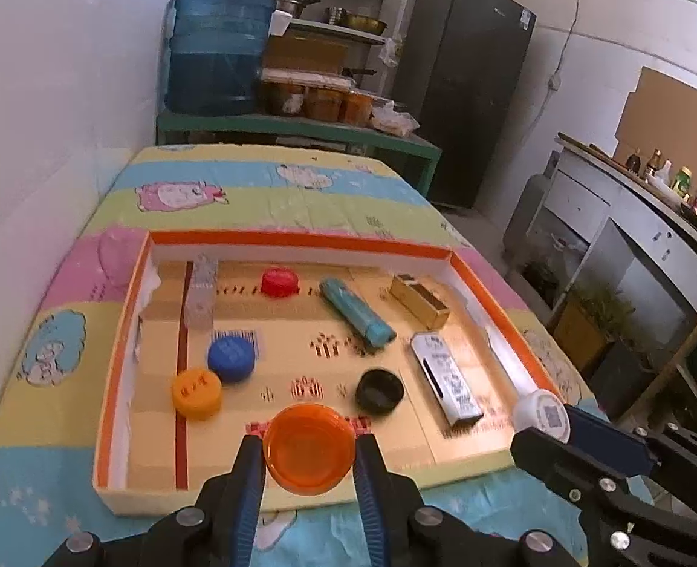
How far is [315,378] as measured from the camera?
235mm

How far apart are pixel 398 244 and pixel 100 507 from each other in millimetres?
330

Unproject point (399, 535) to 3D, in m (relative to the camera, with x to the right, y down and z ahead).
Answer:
(0.012, 0.052, 0.065)

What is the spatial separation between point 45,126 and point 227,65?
75.0 cm

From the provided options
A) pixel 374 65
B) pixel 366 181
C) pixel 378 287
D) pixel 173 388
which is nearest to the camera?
pixel 173 388

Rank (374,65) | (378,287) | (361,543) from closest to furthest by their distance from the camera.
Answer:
(361,543)
(378,287)
(374,65)

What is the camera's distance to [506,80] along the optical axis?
1846mm

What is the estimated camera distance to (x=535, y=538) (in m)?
0.06

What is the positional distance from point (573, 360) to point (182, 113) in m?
1.53

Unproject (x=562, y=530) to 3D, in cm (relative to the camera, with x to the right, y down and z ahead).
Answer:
(15.3, 15.6, 18.0)

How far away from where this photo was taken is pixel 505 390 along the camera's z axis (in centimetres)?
27.8

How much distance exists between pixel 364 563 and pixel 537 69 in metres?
2.60

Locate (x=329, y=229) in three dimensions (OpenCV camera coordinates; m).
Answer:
(-0.021, -0.063, 0.430)

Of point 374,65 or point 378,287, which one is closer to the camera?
point 378,287

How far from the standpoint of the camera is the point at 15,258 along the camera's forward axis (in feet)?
0.66

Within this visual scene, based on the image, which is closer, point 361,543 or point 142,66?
point 361,543

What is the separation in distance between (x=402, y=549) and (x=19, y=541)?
0.622 ft

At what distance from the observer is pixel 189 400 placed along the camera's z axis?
0.18 m

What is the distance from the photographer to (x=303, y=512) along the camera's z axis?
16.0cm

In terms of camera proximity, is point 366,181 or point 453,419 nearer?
point 453,419

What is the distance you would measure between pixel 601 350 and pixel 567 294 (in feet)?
0.84

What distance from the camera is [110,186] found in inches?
18.10

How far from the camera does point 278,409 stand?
0.21 m
